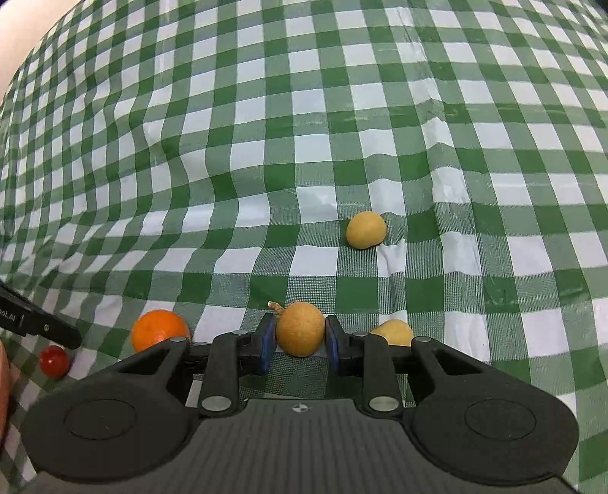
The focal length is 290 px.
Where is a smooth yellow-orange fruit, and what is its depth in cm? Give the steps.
Position in the image: (366, 230)
Edges: (346, 236), (385, 222)
Size in the image = sqrt((385 - 346)^2 + (236 - 222)^2) = 41 px
True size: about 3.0 cm
Distance from the camera = focal length * true size / size in the image = 290 * 3.0 / 41 = 21.2 cm
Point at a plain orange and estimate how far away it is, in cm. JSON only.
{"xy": [159, 325], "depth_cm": 15.3}
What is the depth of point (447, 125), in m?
0.215
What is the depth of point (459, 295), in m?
0.158
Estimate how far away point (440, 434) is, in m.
0.043
